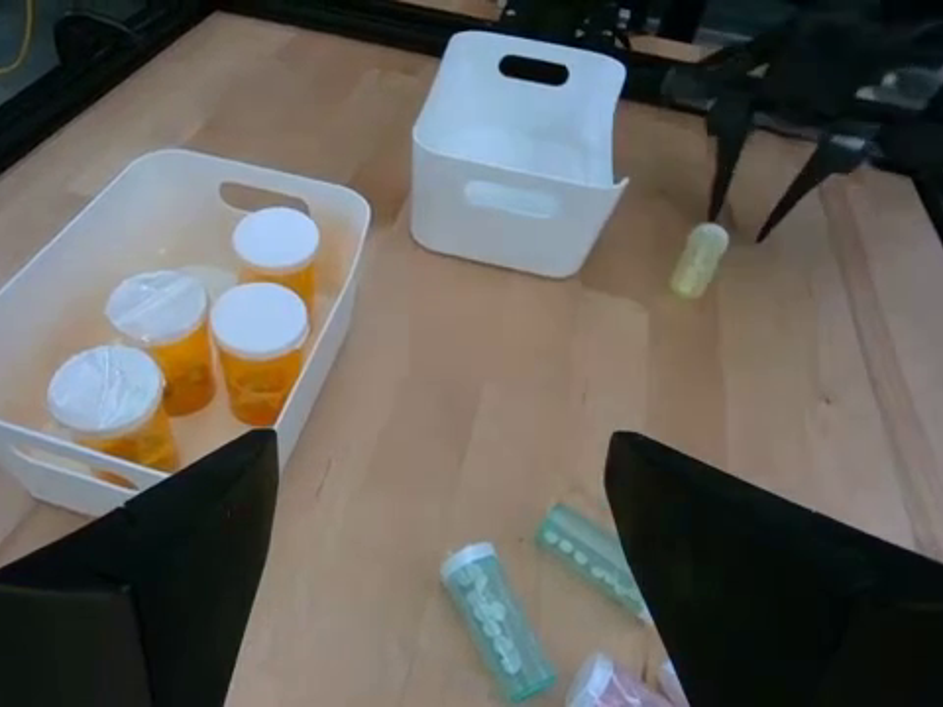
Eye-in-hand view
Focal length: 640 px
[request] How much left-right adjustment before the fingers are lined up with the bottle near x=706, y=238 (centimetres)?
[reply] right 20.8 centimetres
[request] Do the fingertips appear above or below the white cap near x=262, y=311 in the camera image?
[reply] below
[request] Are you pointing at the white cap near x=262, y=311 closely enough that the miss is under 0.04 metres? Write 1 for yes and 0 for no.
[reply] 0
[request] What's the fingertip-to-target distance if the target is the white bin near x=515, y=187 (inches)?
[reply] 12.6 inches
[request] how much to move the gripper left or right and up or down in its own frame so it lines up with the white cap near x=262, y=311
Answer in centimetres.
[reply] left 6.8 centimetres / down 2.6 centimetres
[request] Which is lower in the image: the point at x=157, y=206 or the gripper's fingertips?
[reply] the gripper's fingertips
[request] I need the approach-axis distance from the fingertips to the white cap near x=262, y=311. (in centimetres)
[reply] 19.3 centimetres
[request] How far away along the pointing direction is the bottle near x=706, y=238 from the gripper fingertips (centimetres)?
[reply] 33.6 centimetres
